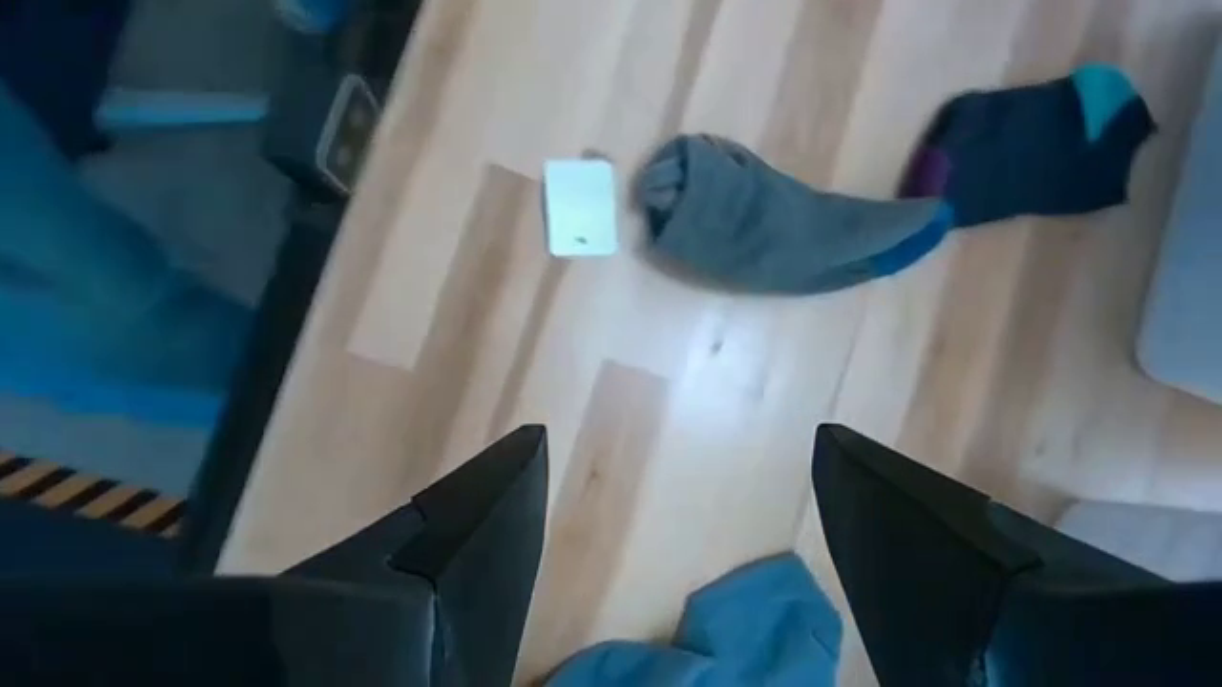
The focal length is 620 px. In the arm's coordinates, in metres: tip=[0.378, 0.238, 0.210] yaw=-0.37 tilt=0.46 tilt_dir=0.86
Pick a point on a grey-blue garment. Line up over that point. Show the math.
Grey-blue garment: pixel (774, 237)
Where the gripper would land: (574, 412)
Error right in the picture ≈ 0.099 m
Error up in the picture ≈ 0.090 m
Picture right, in the arm's axes = (cos(yaw), sin(yaw)) = (cos(-0.37), sin(-0.37)) = (0.932, -0.362)
Picture up, in the arm's axes = (-sin(yaw), cos(yaw)) = (0.362, 0.932)
Move = error right * picture right + error up * picture up = 0.099 * (0.932, -0.362) + 0.090 * (0.362, 0.932) = (0.125, 0.048) m
Target = tip + move = (0.378, 0.238) + (0.125, 0.048) = (0.503, 0.286) m
Length of the move = sqrt(0.125^2 + 0.048^2) = 0.134 m
Lined up before moving (within 0.02 m)? 0.134 >= 0.02, so no
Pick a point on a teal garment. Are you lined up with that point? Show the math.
Teal garment: pixel (1100, 83)
Where the gripper would land: (574, 412)
Error right in the picture ≈ 0.321 m
Error up in the picture ≈ 0.199 m
Picture right, in the arm's axes = (cos(yaw), sin(yaw)) = (cos(-0.37), sin(-0.37)) = (0.932, -0.362)
Picture up, in the arm's axes = (-sin(yaw), cos(yaw)) = (0.362, 0.932)
Move = error right * picture right + error up * picture up = 0.321 * (0.932, -0.362) + 0.199 * (0.362, 0.932) = (0.371, 0.069) m
Target = tip + move = (0.378, 0.238) + (0.371, 0.069) = (0.749, 0.307) m
Length of the move = sqrt(0.371^2 + 0.069^2) = 0.377 m
Lined up (within 0.02 m)? 0.377 >= 0.02, so no
